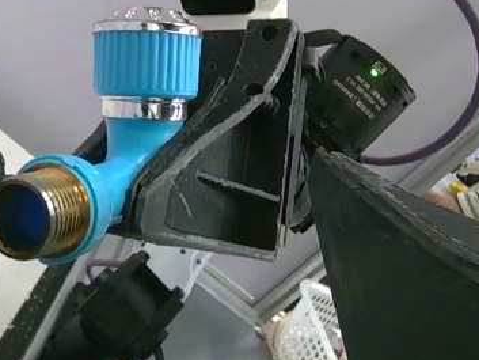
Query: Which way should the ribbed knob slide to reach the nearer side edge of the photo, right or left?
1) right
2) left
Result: 2)
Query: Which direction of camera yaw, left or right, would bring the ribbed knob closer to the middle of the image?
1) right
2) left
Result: 2)
